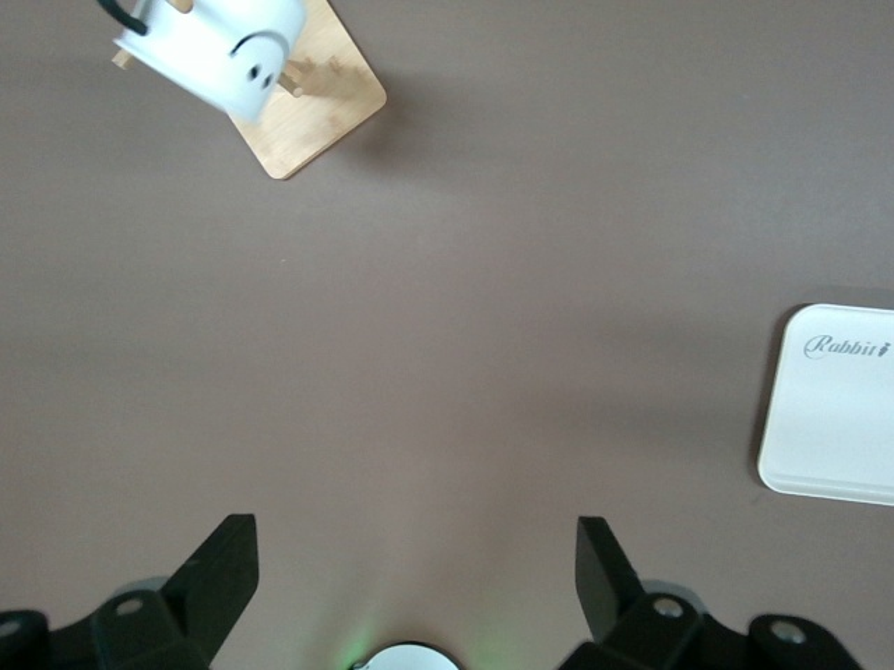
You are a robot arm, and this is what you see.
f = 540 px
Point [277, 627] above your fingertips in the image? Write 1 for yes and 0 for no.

0.

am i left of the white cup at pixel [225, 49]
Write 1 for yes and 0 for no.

0

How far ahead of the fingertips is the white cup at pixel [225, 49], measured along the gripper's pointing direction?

Roughly 183mm ahead of the tips.

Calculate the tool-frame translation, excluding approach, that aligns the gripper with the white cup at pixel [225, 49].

The gripper should go 128mm left and 225mm up.

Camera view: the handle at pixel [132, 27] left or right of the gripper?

Looks like left.

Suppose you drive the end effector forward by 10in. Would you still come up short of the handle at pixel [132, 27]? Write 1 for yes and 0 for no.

0

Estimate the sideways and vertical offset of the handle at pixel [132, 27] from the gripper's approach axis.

Move 174mm left and 229mm up.

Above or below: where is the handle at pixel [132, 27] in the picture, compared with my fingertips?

In the picture, the handle at pixel [132, 27] is above the fingertips.

